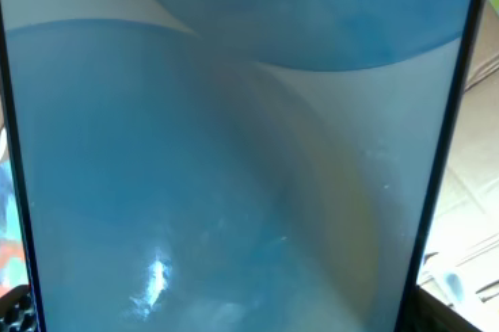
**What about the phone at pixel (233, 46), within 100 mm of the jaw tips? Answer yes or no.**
Yes.

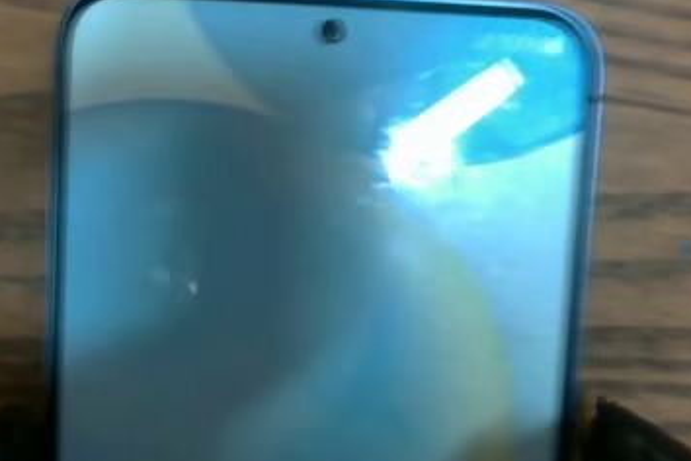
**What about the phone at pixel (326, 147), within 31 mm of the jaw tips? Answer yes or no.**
No.

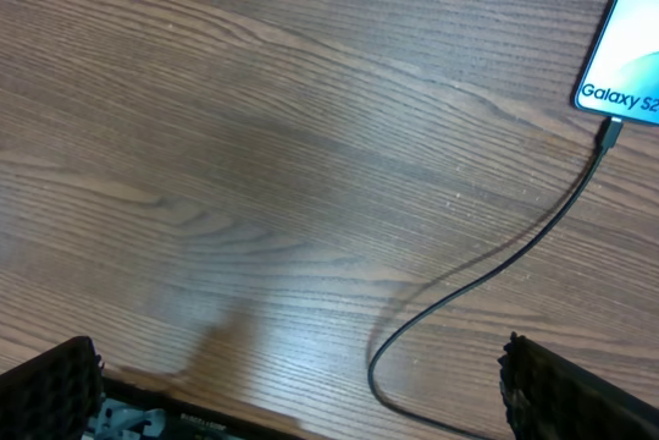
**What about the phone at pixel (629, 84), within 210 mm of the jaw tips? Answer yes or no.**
No.

